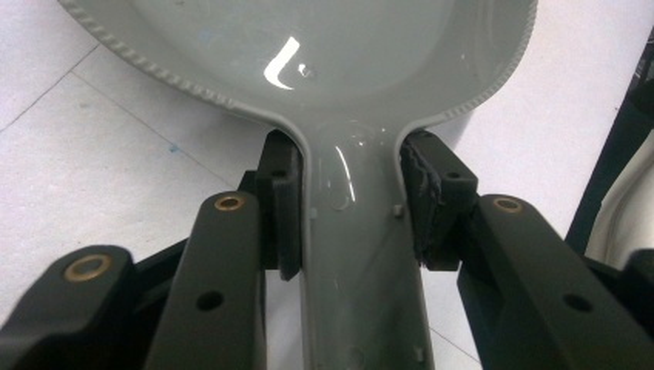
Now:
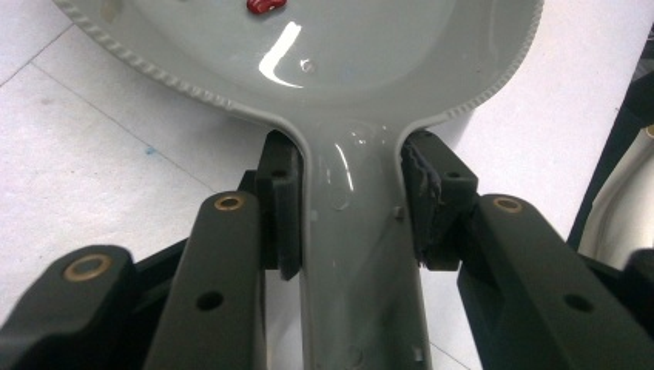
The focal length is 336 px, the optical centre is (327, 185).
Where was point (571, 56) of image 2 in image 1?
[570, 58]
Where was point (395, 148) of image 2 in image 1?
[394, 149]
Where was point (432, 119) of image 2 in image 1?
[431, 119]
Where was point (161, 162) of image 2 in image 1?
[183, 159]
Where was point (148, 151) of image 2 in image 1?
[172, 149]
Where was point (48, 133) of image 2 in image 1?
[85, 133]
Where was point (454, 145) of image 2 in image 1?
[453, 145]
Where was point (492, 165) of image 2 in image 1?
[492, 165]
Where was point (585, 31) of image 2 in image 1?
[584, 35]
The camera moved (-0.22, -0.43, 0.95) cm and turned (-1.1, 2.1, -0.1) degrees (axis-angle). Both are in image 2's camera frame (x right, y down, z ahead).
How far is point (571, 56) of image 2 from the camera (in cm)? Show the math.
Same point in image 1: (570, 58)
Lens distortion: small
Corrected for the turn = (570, 58) rotated by (1.1, -2.1, 0.1) degrees = (554, 54)
Shift in x = 554 − 571 = -17 px
Pixels from centre = 554 − 327 = 227 px
Depth = (focal length × move right − pixels from centre × move ahead) ÷ shift = (336 × (-0.22) − 227 × 0.95) ÷ (-17) = (-73.92 − 215.65) ÷ (-17) = -289.57 ÷ (-17) = 17.0 cm
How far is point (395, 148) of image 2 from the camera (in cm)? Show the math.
Same point in image 1: (394, 149)
Lens distortion: small
Corrected for the turn = (394, 149) rotated by (1.1, -2.1, 0.1) degrees = (381, 143)
Shift in x = 381 − 395 = -14 px
Pixels from centre = 381 − 327 = 54 px
Depth = (focal length × move right − pixels from centre × move ahead) ÷ shift = (336 × (-0.22) − 54 × 0.95) ÷ (-14) = (-73.92 − 51.3) ÷ (-14) = -125.22 ÷ (-14) = 8.9 cm
